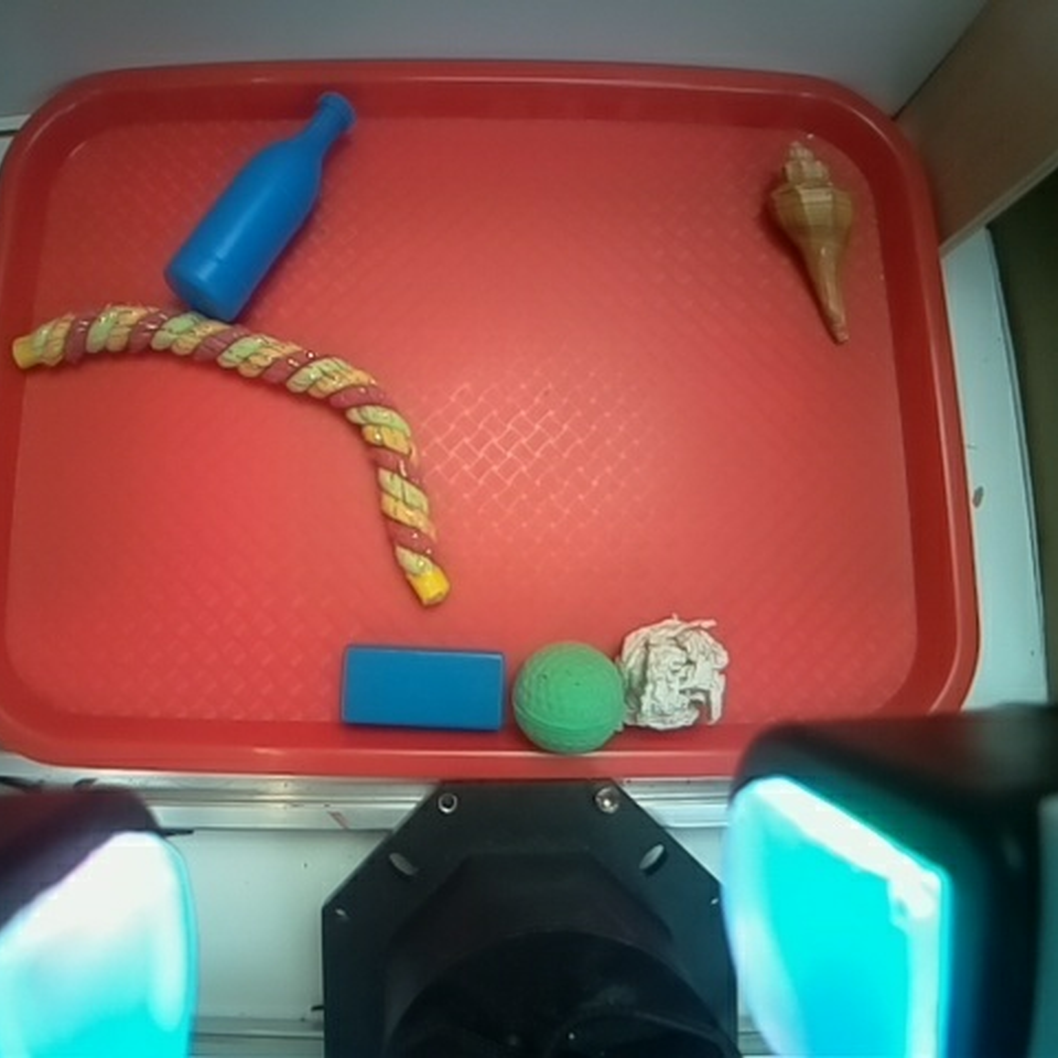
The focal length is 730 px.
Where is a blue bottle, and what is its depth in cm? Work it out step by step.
Pixel: (254, 208)
Edge pixels: (233, 179), (301, 228)
Size in pixels = √((301 − 233)² + (228 − 179)²) = 84 px
Physical size ≈ 3.5 cm
Distance from the camera = focal length × physical size / size in pixels = 730 × 3.5 / 84 = 30.4 cm
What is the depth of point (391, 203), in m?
0.342
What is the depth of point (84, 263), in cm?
33.7
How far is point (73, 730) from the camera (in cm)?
30.4
